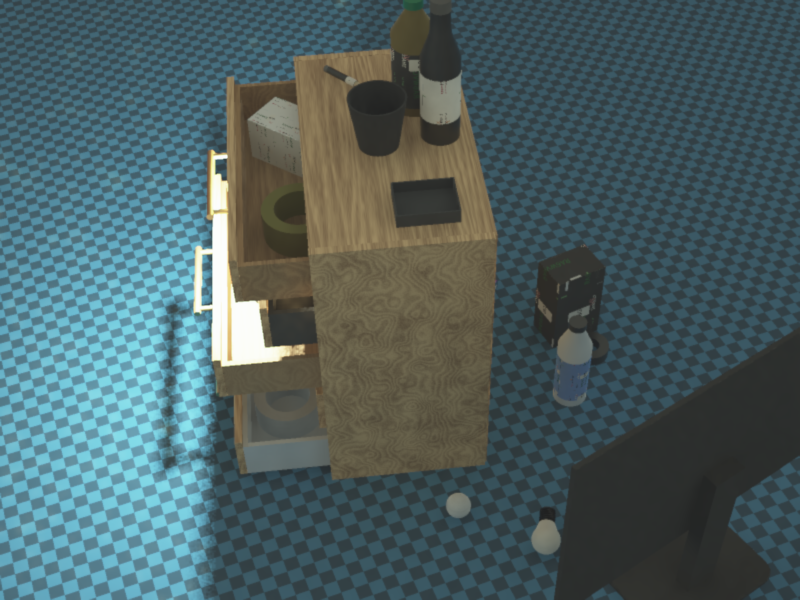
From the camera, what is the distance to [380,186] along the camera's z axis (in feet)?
5.652

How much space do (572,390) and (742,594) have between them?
440 mm

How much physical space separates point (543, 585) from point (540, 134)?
1125mm

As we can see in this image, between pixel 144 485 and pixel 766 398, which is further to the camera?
pixel 144 485

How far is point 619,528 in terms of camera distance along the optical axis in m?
1.583

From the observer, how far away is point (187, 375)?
2.158 meters

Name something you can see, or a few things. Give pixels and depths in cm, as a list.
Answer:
- cup (377, 128): 172.2 cm
- bottle (573, 363): 200.9 cm

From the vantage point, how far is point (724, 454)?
1.645 meters

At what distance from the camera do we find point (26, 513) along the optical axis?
1.956 meters

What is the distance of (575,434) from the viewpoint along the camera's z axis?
2.046 meters

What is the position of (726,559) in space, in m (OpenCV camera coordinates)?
(0.505, 0.401, 1.856)

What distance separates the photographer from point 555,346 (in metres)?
2.184

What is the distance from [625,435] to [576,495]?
0.093 m

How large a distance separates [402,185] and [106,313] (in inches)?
32.37

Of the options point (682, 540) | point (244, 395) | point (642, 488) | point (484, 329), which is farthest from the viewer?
point (244, 395)

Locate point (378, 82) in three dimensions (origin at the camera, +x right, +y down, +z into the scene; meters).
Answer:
(-0.032, -0.319, 1.762)

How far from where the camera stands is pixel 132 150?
2.619 meters

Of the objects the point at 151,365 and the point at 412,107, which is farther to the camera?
the point at 151,365
